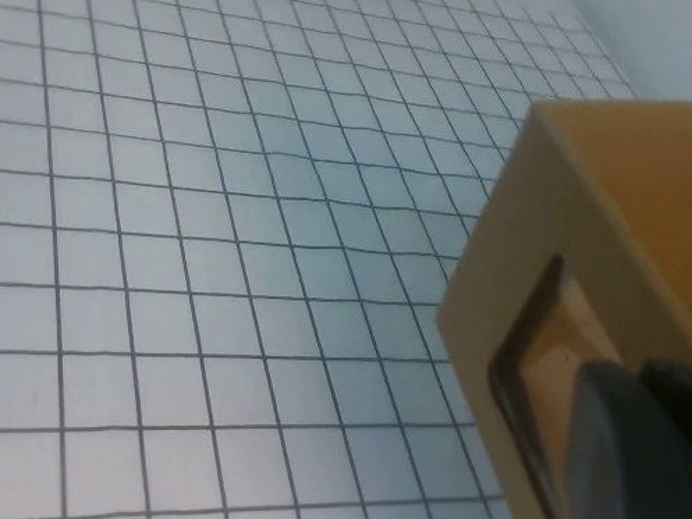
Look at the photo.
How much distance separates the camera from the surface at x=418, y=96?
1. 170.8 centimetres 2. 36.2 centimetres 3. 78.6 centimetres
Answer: 3.
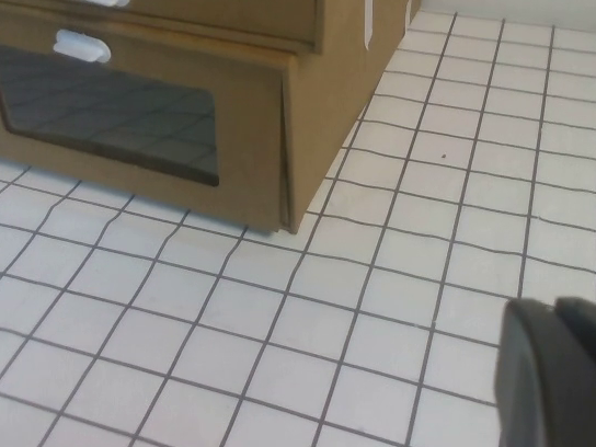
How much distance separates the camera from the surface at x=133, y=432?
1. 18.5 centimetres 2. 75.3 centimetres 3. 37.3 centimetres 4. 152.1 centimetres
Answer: 3.
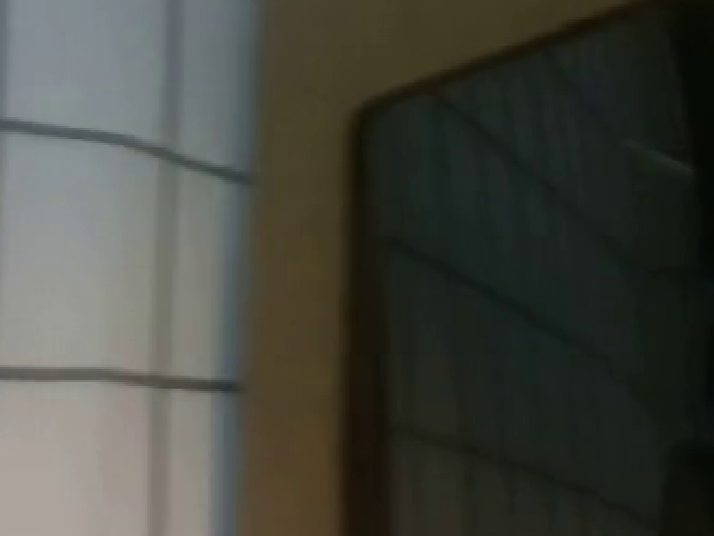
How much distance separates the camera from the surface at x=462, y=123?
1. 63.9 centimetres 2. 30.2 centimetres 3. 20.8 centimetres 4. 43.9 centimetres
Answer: 3.
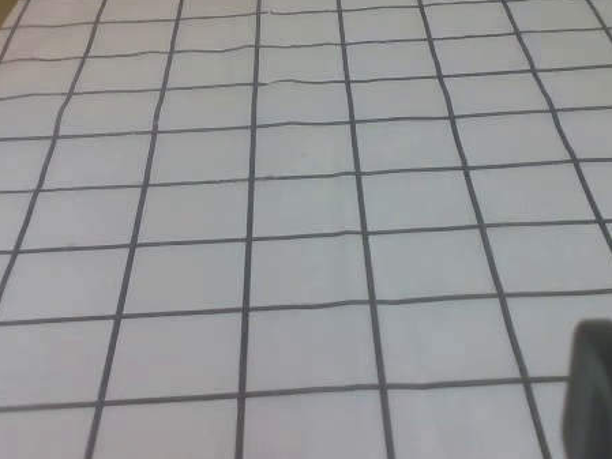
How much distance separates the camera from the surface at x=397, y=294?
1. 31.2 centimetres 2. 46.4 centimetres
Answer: 1.
